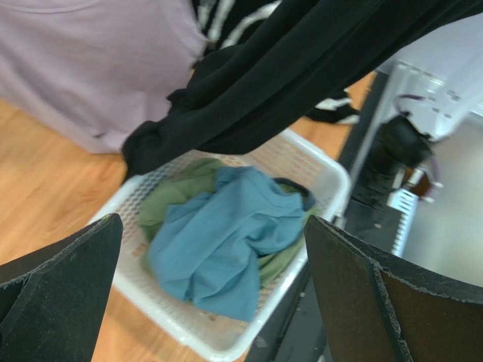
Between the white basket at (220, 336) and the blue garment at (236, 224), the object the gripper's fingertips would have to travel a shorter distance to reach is the blue garment.
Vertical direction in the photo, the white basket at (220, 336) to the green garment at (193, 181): up.
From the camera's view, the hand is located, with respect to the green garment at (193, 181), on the right.
